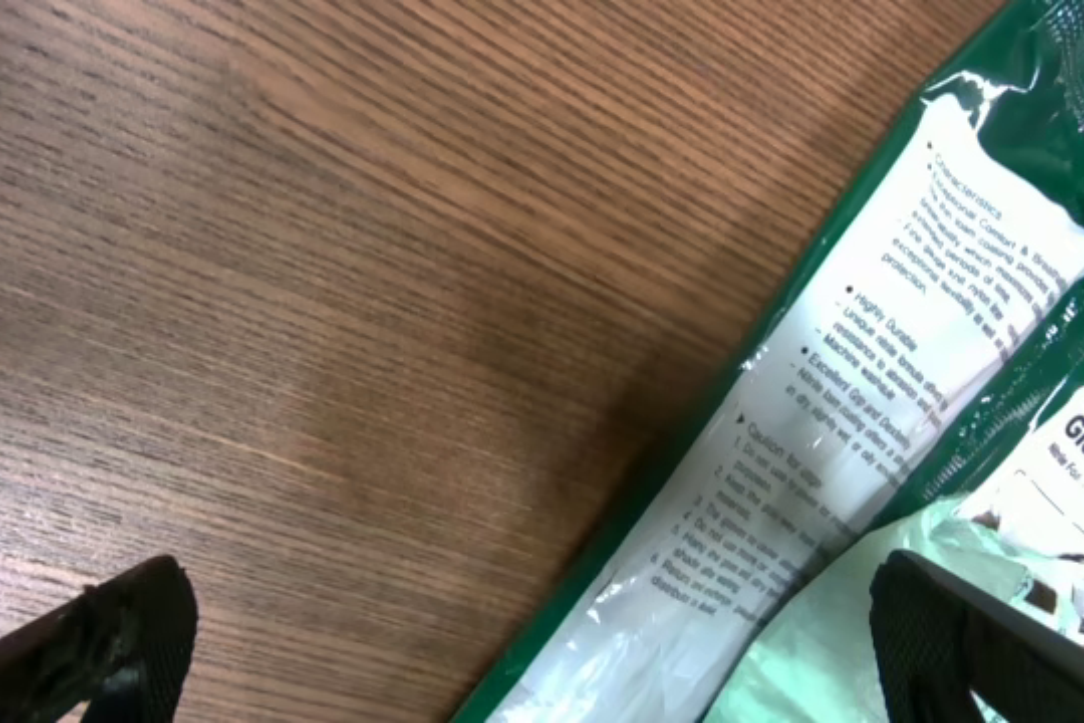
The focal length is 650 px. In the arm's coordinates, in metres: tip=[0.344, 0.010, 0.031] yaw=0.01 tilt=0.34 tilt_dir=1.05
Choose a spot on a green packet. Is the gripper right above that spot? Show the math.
Green packet: at (962, 324)
Spot straight below the gripper: (496, 488)
Gap right in the picture ≈ 0.106 m
Gap up in the picture ≈ 0.035 m
Picture right, in the arm's axes = (cos(yaw), sin(yaw)) = (cos(0.01), sin(0.01)) = (1.000, 0.010)
Picture up, in the arm's axes = (-sin(yaw), cos(yaw)) = (-0.010, 1.000)
Move = gap right · picture right + gap up · picture up = 0.106 · (1.000, 0.010) + 0.035 · (-0.010, 1.000) = (0.106, 0.036) m
Goal = tip + move = (0.344, 0.010) + (0.106, 0.036) = (0.450, 0.046) m
Length of the move = √(0.106² + 0.036²) = 0.112 m
Lined up (within 0.02 m)? 0.112 ≥ 0.02, so no
